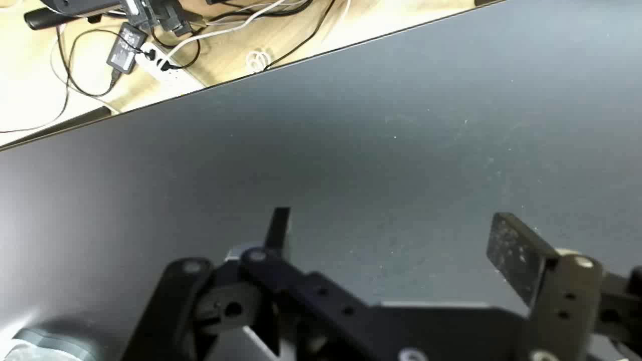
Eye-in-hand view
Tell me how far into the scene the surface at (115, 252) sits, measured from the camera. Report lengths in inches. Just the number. 22.8
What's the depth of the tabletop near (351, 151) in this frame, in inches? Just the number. 20.9
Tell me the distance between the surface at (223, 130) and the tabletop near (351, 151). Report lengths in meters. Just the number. 0.185
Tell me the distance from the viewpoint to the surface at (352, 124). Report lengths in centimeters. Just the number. 51.8
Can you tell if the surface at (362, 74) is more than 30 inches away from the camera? no
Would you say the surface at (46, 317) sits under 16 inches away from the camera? no
